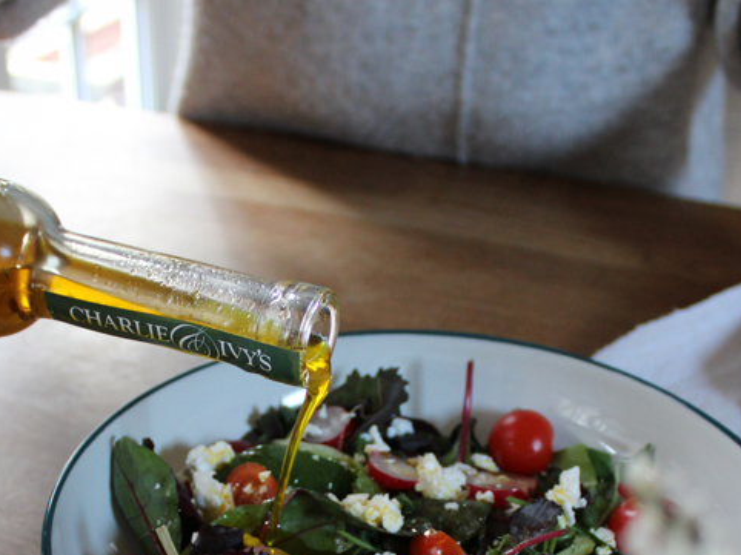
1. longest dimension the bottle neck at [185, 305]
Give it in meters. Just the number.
0.099
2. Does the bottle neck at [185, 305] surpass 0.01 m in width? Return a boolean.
True
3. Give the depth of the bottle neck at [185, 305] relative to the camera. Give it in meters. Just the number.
0.438
